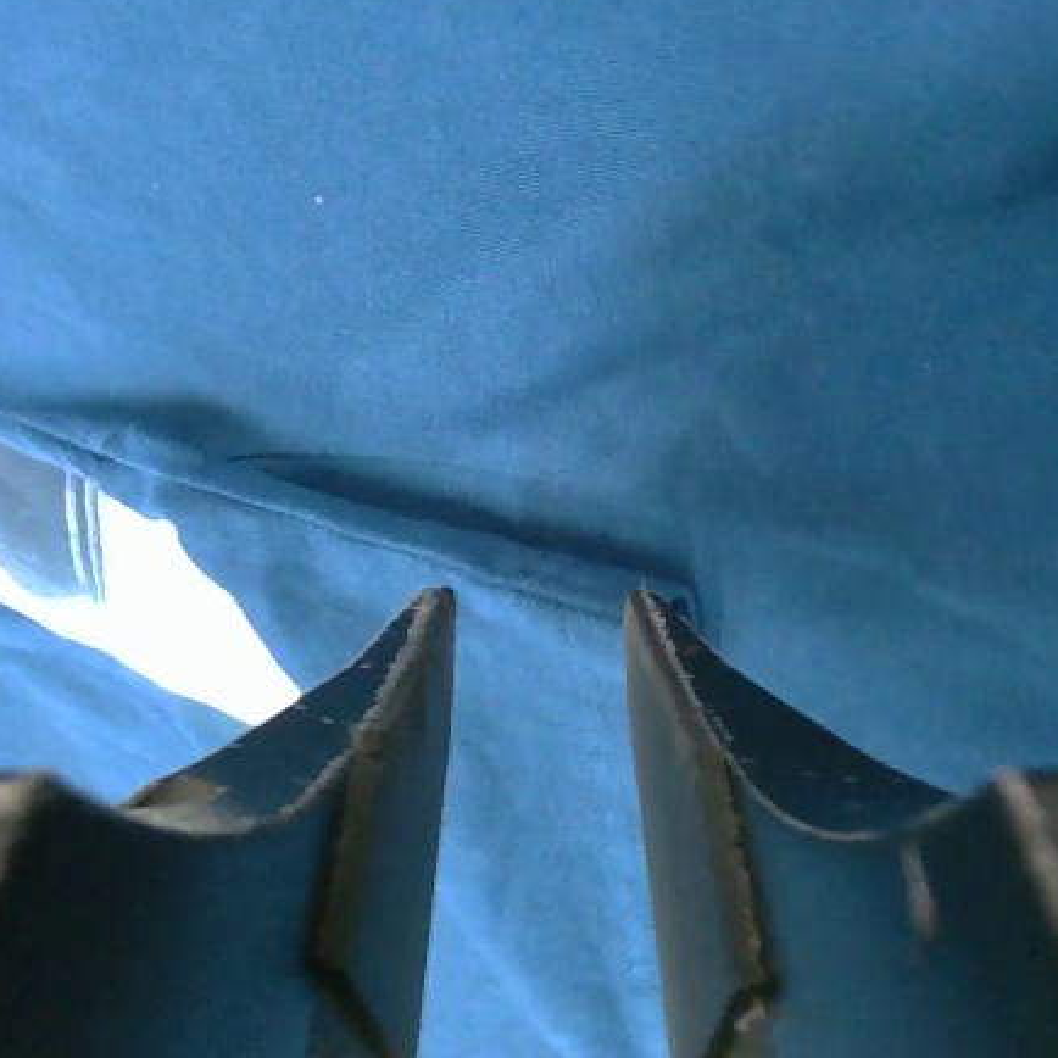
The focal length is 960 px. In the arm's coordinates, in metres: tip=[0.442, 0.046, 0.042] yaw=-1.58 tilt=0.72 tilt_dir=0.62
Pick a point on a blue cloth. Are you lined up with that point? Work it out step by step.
Blue cloth: at (844, 296)
Spot straight below the gripper: (589, 566)
Error right in the picture: about 0.038 m
Error up in the picture: about 0.047 m
Picture right, in the arm's axes = (cos(yaw), sin(yaw)) = (cos(-1.58), sin(-1.58)) = (-0.009, -1.000)
Picture up, in the arm's axes = (-sin(yaw), cos(yaw)) = (1.000, -0.009)
Move = error right * picture right + error up * picture up = 0.038 * (-0.009, -1.000) + 0.047 * (1.000, -0.009) = (0.047, -0.038) m
Goal = tip + move = (0.442, 0.046) + (0.047, -0.038) = (0.489, 0.008) m
Distance to move = sqrt(0.047^2 + (-0.038)^2) = 0.060 m
Lined up (within 0.02 m)? 0.060 >= 0.02, so no
